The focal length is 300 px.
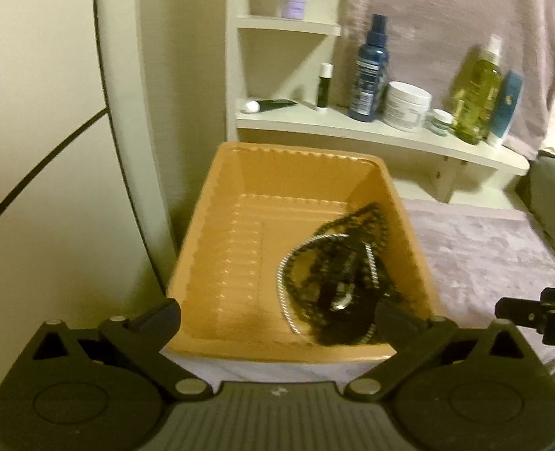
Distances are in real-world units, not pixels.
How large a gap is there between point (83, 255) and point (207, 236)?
0.24m

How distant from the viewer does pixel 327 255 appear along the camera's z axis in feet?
0.91

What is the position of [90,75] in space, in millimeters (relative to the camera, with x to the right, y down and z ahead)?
(-256, -208, 309)

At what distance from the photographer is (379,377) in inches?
2.40

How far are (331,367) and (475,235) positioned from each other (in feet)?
0.97

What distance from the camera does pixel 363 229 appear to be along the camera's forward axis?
307 millimetres

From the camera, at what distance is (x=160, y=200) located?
496mm

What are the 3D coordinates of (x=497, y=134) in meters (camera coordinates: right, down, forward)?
(0.356, -0.149, 0.367)

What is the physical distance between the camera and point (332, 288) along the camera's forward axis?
9.51 inches

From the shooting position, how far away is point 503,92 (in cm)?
33.7

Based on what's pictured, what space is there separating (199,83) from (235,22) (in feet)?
0.48

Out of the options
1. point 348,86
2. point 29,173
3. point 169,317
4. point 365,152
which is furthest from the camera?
point 365,152

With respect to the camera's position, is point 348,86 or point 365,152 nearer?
point 348,86

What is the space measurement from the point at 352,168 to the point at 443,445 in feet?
1.15

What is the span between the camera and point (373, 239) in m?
0.29

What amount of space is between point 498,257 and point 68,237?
591 mm

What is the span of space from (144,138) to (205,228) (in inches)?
10.19

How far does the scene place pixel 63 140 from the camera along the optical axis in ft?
0.95

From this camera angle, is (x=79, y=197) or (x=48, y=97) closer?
(x=48, y=97)

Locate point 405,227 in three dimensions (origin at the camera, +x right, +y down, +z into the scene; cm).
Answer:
(12.4, 0.2, 26.9)

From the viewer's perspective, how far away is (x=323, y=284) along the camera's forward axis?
0.25 m

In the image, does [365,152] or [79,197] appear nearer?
[79,197]

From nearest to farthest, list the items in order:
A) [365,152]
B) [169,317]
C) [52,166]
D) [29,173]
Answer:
[169,317]
[29,173]
[52,166]
[365,152]
